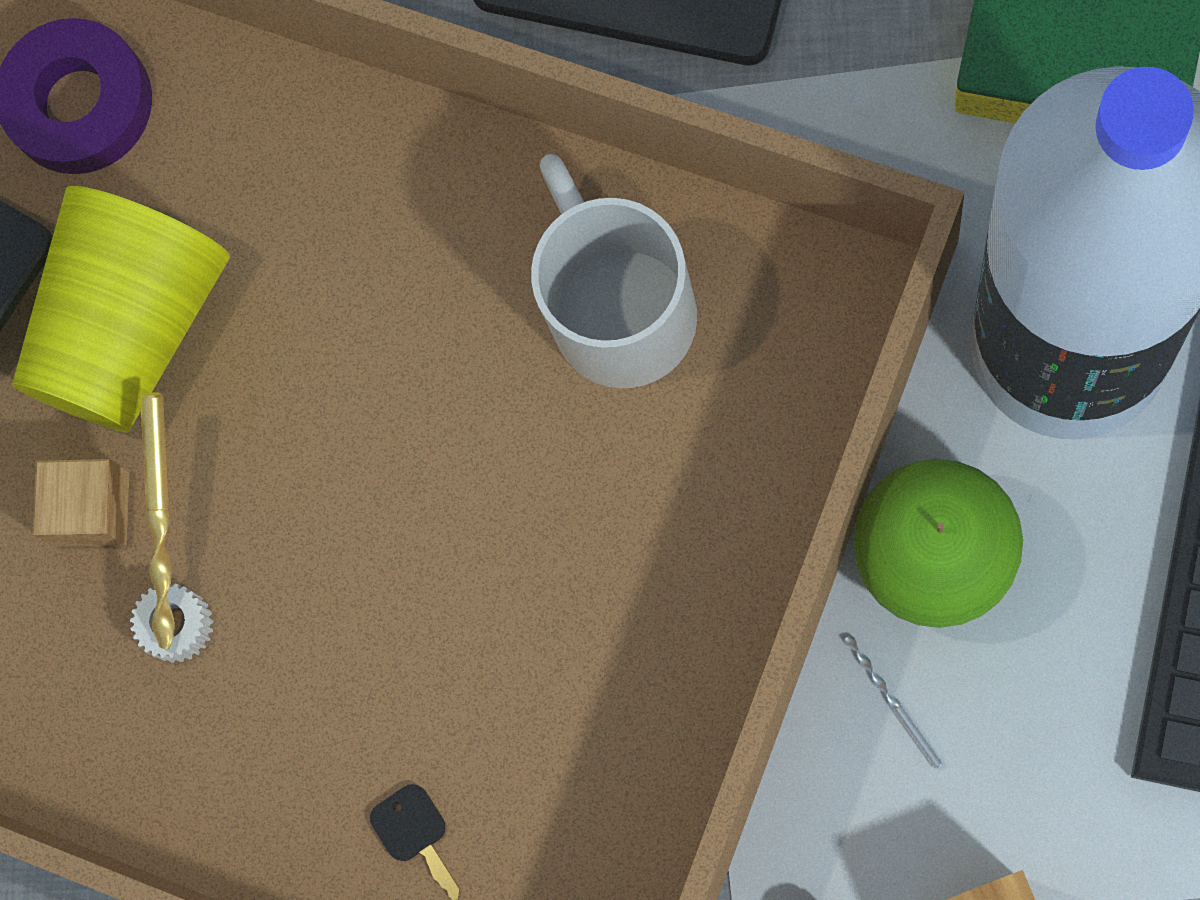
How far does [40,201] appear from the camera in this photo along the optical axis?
3.873ft

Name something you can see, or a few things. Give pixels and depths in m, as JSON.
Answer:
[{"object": "cup", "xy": [112, 306], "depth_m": 1.092}, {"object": "bottle", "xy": [1091, 252], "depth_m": 0.869}]

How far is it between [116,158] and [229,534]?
0.619ft

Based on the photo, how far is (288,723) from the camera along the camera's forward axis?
44.03 inches

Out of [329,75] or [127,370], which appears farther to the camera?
[329,75]

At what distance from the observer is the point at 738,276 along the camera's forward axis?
1.138 m

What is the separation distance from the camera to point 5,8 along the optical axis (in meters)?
1.202

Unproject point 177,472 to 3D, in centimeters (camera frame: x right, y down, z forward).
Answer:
(-19.3, 1.0, 114.7)

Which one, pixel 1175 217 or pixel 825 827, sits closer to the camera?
pixel 1175 217

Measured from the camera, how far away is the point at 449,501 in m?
1.131

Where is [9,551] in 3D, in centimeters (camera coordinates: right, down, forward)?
(-26.9, 4.6, 114.8)

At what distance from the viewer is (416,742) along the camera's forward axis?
1.111m

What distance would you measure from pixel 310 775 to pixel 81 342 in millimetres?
215

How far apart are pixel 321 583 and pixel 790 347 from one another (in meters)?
0.236

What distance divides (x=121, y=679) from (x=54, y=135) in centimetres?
25.4

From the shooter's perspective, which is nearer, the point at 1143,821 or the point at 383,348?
the point at 1143,821

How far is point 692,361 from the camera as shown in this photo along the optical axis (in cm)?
113.3

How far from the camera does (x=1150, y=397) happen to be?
1088mm
